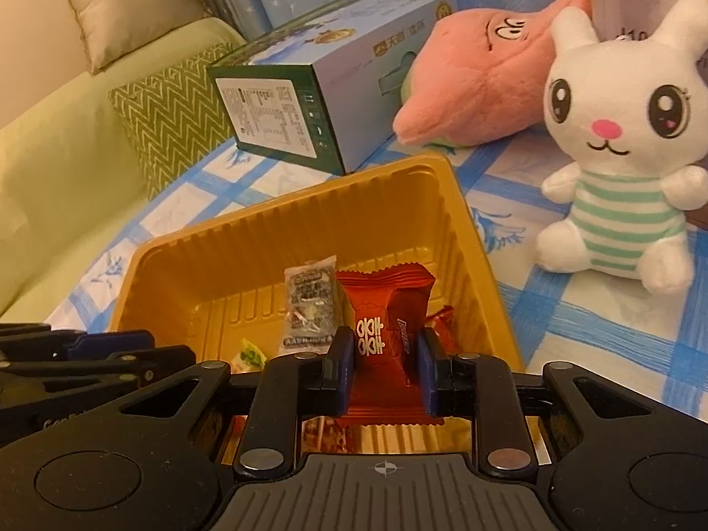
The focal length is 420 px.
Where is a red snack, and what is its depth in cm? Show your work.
Pixel: (390, 298)
Edges: (386, 268), (390, 423)
Span in pixels = sqrt((390 - 386)^2 + (423 - 268)^2) = 155 px
Physical span: about 5.3 cm
Depth = focal length * physical span / span in pixels = 420 * 5.3 / 155 = 14.4 cm
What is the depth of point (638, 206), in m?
0.223
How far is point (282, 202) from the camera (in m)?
0.307
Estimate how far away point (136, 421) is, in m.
0.060
